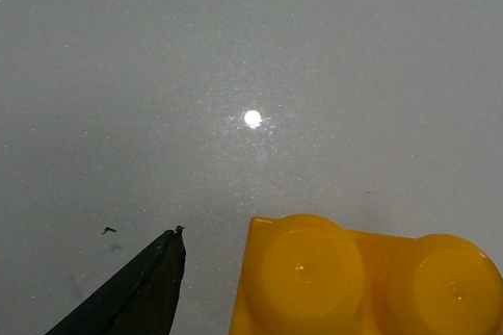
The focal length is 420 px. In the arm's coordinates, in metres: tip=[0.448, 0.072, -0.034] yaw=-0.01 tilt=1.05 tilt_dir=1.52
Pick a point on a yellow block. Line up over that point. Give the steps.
Yellow block: pixel (372, 290)
Going straight down, the gripper lands at: (339, 223)
Gap right in the image: about 0.006 m
Gap up in the image: about -0.016 m
Image right, in the arm's axes = (cos(yaw), sin(yaw)) = (cos(-0.01), sin(-0.01)) = (1.000, -0.010)
Image up, in the arm's axes = (-sin(yaw), cos(yaw)) = (0.010, 1.000)
Move = gap right * image right + gap up * image up = 0.006 * (1.000, -0.010) + (-0.016) * (0.010, 1.000) = (0.006, -0.016) m
New position = tip + move = (0.448, 0.072) + (0.006, -0.016) = (0.454, 0.056) m
Distance to move = sqrt(0.006^2 + (-0.016)^2) = 0.017 m
Lined up to begin with (within 0.02 m)? 0.017 < 0.02, so yes
